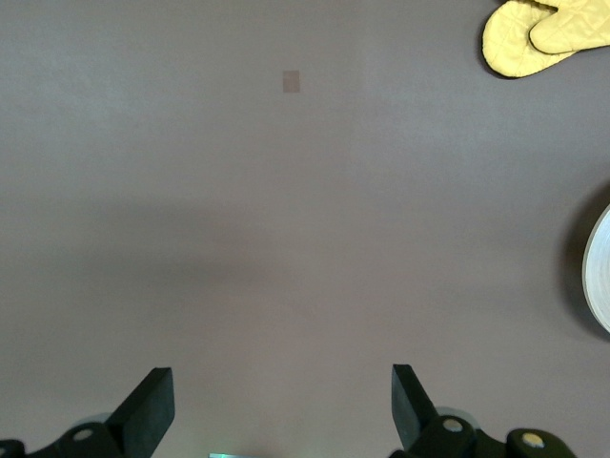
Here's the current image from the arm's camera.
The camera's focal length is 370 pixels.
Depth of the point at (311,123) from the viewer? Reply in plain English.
53.6 cm or so.
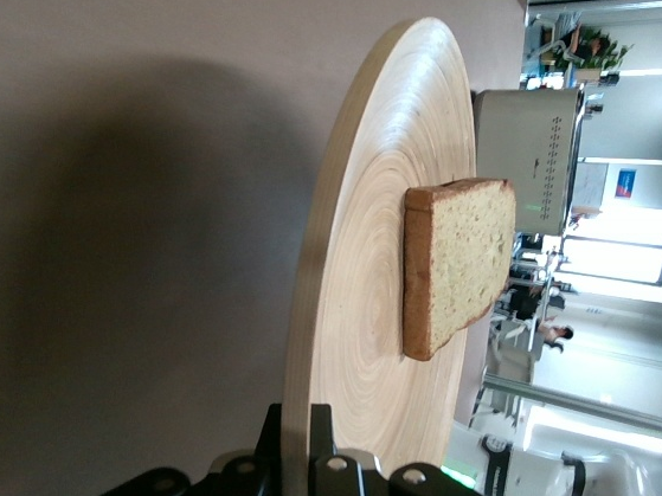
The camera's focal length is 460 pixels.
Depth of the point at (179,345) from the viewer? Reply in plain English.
25.0 cm or so.
